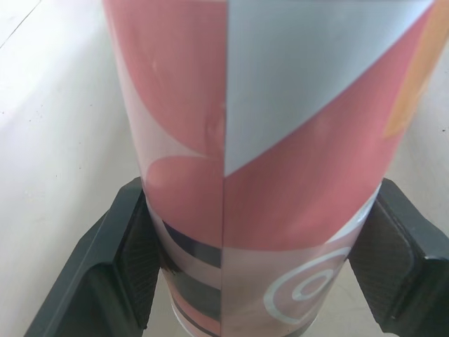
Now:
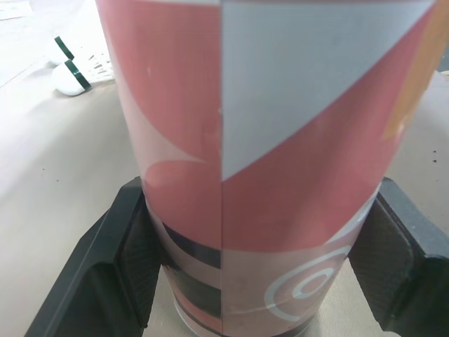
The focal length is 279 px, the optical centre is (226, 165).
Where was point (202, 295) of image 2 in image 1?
on the gripper
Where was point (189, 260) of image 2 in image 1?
on the gripper
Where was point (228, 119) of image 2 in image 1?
moved
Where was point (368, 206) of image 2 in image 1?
on the gripper
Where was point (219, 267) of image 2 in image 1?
on the gripper
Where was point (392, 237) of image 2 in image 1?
on the gripper
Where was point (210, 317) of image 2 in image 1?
on the gripper
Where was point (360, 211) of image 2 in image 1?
on the gripper
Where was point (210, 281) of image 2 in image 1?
on the gripper
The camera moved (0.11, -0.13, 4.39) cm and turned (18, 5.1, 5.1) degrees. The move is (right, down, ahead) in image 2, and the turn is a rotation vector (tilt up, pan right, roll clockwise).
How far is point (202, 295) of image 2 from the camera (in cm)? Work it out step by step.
Match in image 1: it moves with the camera, so can't triangulate
Depth by eye ≈ 6.7 cm
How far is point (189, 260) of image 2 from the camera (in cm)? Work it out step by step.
Match in image 1: it moves with the camera, so can't triangulate
Depth by eye ≈ 6.2 cm
